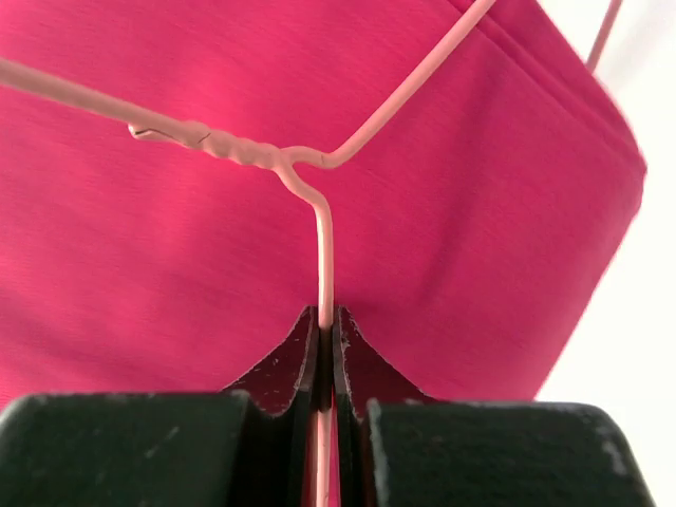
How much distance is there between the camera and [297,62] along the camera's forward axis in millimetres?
135

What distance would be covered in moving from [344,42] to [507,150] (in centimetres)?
7.1

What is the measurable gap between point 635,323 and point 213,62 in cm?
43.4

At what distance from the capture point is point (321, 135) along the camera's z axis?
0.455 ft

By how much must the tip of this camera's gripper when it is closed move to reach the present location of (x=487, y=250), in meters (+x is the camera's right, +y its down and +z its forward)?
(0.061, -0.023, 0.010)

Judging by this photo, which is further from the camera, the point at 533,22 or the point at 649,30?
the point at 649,30

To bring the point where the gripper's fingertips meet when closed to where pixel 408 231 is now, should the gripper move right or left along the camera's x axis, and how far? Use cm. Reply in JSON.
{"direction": "right", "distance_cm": 2.9}

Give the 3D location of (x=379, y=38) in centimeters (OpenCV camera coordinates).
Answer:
(1.4, -7.3, 13.7)

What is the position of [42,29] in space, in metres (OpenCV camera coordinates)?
(-0.090, -0.069, 0.124)

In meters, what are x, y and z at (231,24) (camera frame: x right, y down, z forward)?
(-0.034, -0.074, 0.130)

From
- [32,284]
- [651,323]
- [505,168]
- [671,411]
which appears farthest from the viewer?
[651,323]

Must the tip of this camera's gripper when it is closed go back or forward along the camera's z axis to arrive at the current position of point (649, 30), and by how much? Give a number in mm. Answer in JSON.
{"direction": "forward", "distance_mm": 325}

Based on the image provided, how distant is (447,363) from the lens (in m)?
0.165

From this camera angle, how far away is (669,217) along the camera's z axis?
15.54 inches

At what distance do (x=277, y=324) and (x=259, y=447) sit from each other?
0.383 feet

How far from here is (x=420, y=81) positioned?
0.458 feet

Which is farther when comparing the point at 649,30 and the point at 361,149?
the point at 649,30

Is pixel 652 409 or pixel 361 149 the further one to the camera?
pixel 652 409

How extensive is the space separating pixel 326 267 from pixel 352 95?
0.196ft

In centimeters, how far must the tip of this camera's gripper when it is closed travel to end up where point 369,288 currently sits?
1.8

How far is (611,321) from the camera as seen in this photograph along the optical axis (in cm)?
41.0

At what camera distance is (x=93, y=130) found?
0.133m

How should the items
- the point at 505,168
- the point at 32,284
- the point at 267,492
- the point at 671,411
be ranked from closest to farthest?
the point at 267,492, the point at 32,284, the point at 505,168, the point at 671,411

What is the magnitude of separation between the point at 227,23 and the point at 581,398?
45.3 centimetres

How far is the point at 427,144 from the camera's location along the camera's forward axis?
5.75 inches

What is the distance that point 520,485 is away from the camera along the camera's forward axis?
0.098 feet

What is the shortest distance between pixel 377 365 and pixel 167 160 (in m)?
0.098
